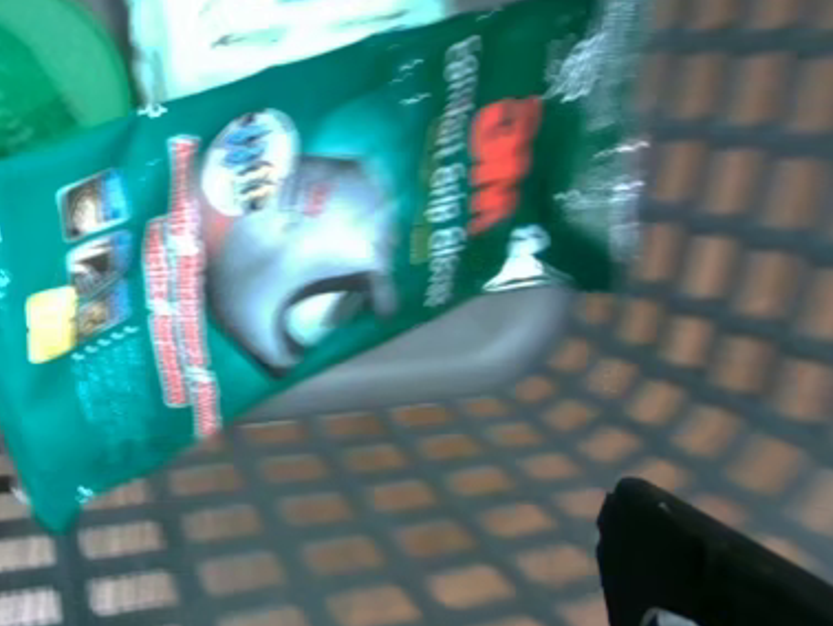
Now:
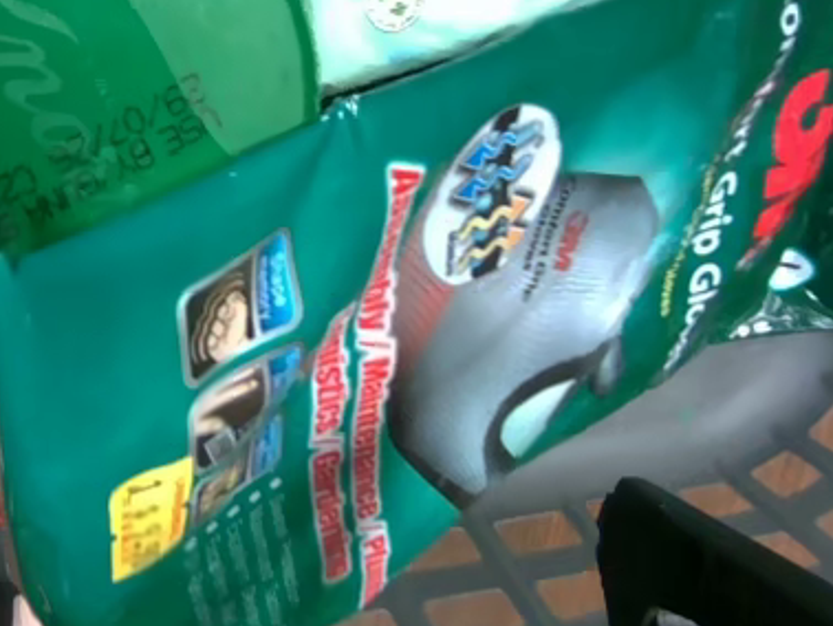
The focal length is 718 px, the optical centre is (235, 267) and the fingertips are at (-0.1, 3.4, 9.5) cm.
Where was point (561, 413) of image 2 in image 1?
[345, 323]
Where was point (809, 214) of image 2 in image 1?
[539, 202]
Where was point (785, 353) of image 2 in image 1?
[535, 304]
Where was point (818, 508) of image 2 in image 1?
[548, 407]
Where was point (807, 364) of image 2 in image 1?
[549, 313]
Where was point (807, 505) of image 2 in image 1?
[541, 406]
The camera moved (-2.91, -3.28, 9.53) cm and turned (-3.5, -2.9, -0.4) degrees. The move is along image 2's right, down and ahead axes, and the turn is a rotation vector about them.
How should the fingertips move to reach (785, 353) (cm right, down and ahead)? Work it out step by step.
Match in image 1: (535, 304)
Lens distortion: small
Without the rotation = (535, 304) rotated by (3.5, 2.9, 0.4) degrees = (578, 263)
Shift in x = 578 − 785 = -207 px
Pixels from centre = 578 − 235 = 343 px
Depth = (focal length × move right − pixels from centre × move ahead) ÷ shift = (718 × (-2.91) − 343 × 9.53) ÷ (-207) = (-2089.38 − 3268.79) ÷ (-207) = -5358.17 ÷ (-207) = 25.9 cm
Right of the camera ≈ 20.2 cm
Down from the camera ≈ 3.1 cm
Offset = (right, down, depth) − fingertips = (20.2, 3.1, 25.9) − (-0.1, 3.4, 9.5) = (20.3, -0.3, 16.4) cm
Between the fingers? no
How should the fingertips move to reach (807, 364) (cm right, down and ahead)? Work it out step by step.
Match in image 1: (549, 313)
Lens distortion: small
Without the rotation = (549, 313) rotated by (3.5, 2.9, 0.4) degrees = (592, 272)
Shift in x = 592 − 807 = -215 px
Pixels from centre = 592 − 235 = 357 px
Depth = (focal length × move right − pixels from centre × move ahead) ÷ shift = (718 × (-2.91) − 357 × 9.53) ÷ (-215) = (-2089.38 − 3402.21) ÷ (-215) = -5491.59 ÷ (-215) = 25.5 cm
Right of the camera ≈ 20.6 cm
Down from the camera ≈ 3.5 cm
Offset = (right, down, depth) − fingertips = (20.6, 3.5, 25.5) − (-0.1, 3.4, 9.5) = (20.7, 0.1, 16.0) cm
Between the fingers? no
